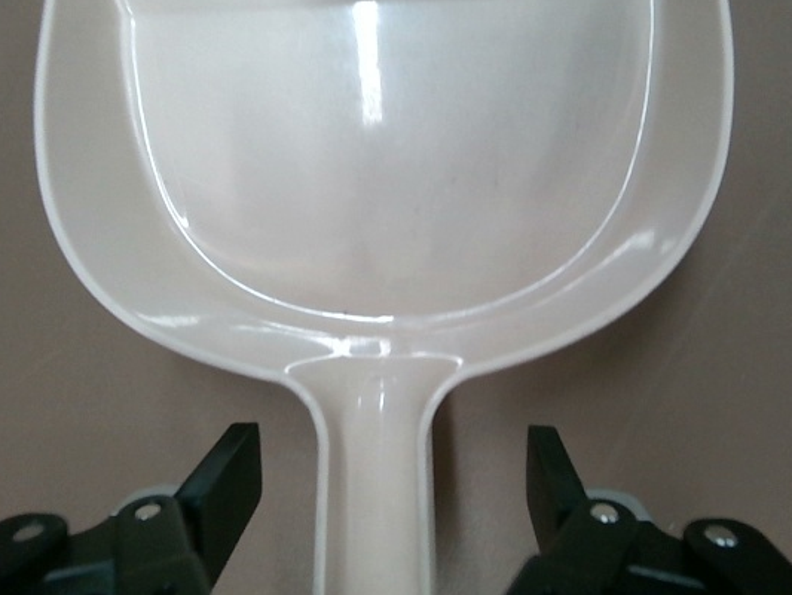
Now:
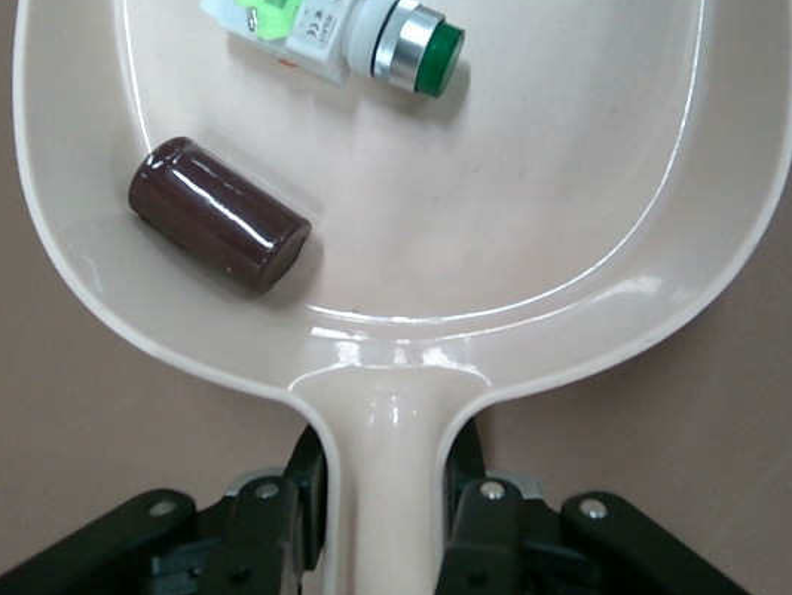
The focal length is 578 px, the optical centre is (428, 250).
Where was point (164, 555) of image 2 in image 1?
on the gripper
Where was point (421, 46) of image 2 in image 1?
moved
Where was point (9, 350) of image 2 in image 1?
out of view
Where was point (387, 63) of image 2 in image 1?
moved
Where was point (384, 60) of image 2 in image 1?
moved
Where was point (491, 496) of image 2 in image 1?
on the gripper
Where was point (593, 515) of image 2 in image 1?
on the gripper
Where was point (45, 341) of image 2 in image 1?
out of view
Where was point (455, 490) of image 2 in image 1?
on the gripper
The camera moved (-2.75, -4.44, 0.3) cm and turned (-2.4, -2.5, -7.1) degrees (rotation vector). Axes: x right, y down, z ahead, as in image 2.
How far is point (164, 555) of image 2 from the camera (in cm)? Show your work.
Same point in image 1: it moves with the camera, so can't triangulate
Estimated depth ≈ 10.4 cm
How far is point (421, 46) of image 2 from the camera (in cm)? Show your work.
Same point in image 1: it moved, so can't triangulate
Estimated depth ≈ 18.4 cm
